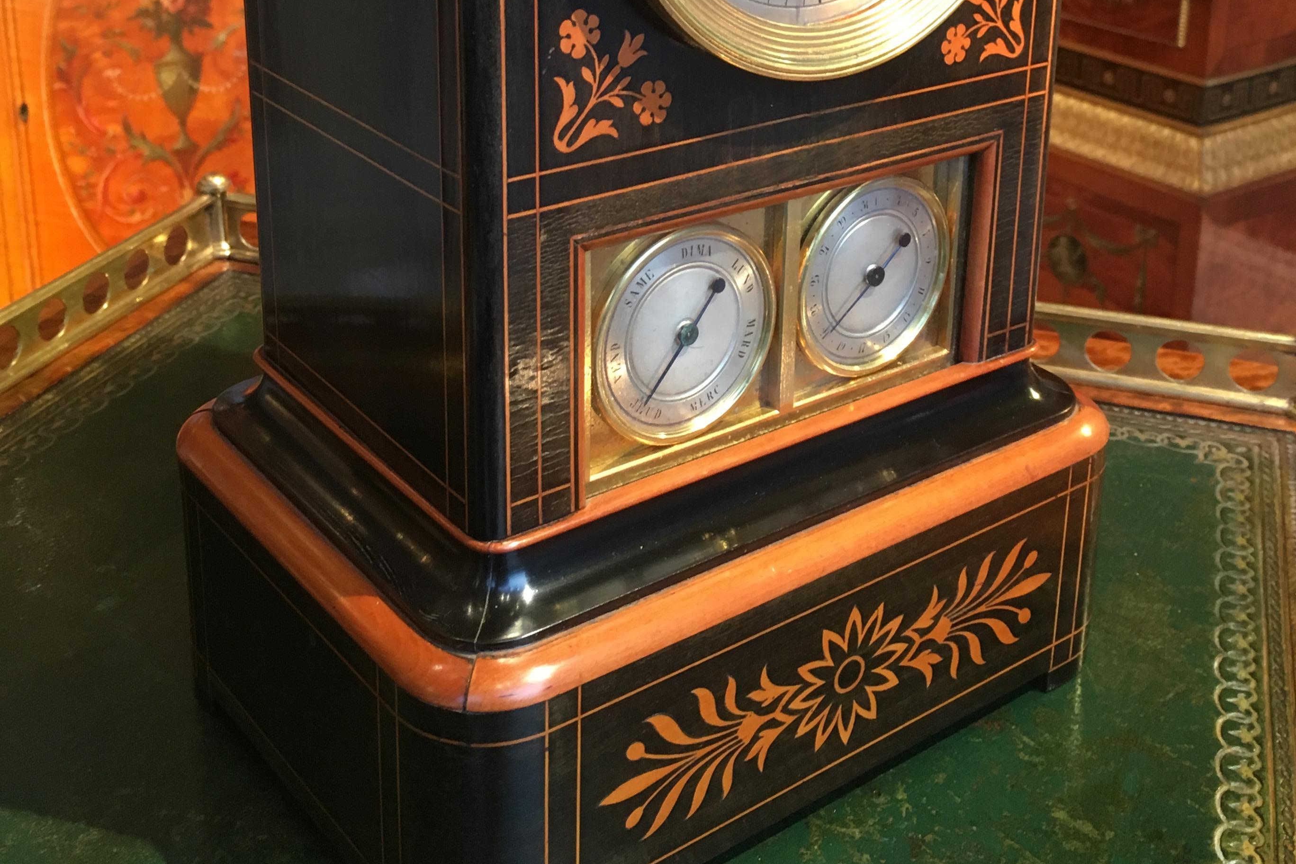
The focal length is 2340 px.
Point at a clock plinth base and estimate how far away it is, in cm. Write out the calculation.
Position in the image: (623, 690)
Edges: (264, 751), (1082, 606)
Size in pixels = √((1082 - 264)² + (751 - 606)²) = 831 px
True size ≈ 17.0 cm
Depth = focal length × true size / size in pixels = 2340 × 17.0 / 831 = 47.9 cm
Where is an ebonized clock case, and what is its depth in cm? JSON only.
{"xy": [490, 173], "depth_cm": 43.5}
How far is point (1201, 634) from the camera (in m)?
0.557
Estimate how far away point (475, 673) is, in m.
0.441
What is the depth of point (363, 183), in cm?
47.5
